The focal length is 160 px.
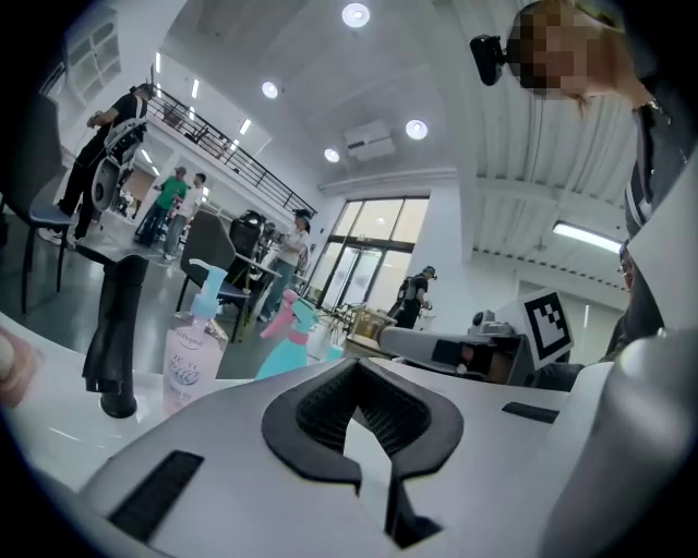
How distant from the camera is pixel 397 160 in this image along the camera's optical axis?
14.280 feet

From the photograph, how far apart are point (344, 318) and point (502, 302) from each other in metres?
3.189

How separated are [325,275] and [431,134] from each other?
16.260ft

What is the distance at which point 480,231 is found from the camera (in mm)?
2416

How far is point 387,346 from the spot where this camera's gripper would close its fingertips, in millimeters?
46

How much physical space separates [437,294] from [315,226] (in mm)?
4833

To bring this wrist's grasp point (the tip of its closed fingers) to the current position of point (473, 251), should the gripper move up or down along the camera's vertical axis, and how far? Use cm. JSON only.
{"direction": "up", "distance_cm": 59.1}

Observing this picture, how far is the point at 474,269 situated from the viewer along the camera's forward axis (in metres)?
2.906

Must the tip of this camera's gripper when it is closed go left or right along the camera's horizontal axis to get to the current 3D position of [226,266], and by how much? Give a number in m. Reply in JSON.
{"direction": "left", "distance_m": 0.721}

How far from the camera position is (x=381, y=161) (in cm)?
464.5

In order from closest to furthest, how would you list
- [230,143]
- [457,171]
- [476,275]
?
[457,171] < [476,275] < [230,143]

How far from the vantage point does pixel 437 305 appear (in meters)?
3.095

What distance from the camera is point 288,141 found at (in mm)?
4411

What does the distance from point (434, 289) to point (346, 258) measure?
2.801m

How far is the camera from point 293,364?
0.227 m

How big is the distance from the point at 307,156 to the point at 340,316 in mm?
5614

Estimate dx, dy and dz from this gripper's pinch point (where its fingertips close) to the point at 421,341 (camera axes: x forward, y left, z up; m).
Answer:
(0.021, -0.051, -0.003)

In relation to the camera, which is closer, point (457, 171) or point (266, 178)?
point (457, 171)

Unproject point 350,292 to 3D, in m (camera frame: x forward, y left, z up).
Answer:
(4.616, 0.048, -0.453)

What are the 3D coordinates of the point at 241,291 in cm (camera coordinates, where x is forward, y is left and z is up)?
(111.7, 84.3, -11.4)

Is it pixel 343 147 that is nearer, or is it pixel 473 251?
pixel 473 251

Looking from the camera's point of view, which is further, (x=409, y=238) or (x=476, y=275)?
(x=409, y=238)

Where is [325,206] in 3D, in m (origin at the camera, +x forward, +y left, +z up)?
(6.213, 1.063, 2.789)

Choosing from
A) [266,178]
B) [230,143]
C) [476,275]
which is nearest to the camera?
[476,275]

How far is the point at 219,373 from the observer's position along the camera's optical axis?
2.350ft

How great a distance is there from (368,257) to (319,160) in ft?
13.744

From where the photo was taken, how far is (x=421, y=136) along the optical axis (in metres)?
3.115
